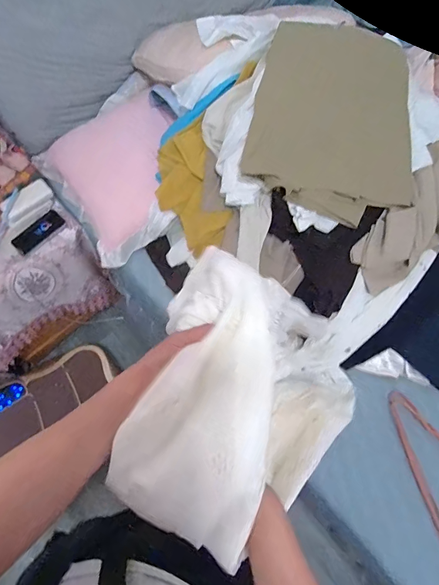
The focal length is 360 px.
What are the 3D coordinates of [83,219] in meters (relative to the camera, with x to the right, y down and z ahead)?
(-0.386, -0.207, 1.025)

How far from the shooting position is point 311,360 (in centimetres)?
79.5

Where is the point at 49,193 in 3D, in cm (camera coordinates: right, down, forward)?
(-47.9, -28.0, 102.1)

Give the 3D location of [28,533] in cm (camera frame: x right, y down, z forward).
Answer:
(-17.6, 22.3, 33.5)

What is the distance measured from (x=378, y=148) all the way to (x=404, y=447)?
0.619m

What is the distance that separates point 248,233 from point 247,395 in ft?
1.789

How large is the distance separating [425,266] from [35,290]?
3.312ft

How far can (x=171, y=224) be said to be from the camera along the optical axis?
3.075 ft

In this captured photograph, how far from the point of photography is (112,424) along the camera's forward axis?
0.403 m

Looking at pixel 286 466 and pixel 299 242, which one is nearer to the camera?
pixel 286 466

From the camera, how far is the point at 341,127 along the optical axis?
0.746 m

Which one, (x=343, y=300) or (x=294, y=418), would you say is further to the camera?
(x=343, y=300)

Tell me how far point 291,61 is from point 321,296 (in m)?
0.498

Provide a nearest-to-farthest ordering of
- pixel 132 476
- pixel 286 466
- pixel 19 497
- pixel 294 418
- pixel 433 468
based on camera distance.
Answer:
pixel 19 497 → pixel 132 476 → pixel 286 466 → pixel 294 418 → pixel 433 468

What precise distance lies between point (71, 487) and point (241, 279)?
280 mm

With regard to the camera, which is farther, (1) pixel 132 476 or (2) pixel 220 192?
(2) pixel 220 192

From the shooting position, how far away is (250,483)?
353 mm

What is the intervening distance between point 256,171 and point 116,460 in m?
0.649

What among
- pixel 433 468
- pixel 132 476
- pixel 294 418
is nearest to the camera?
pixel 132 476

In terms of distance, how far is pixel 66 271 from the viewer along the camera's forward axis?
1.070 metres

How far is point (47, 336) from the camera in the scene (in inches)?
47.50

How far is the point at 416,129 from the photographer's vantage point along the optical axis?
0.797 metres

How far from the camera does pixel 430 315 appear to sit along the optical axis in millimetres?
825
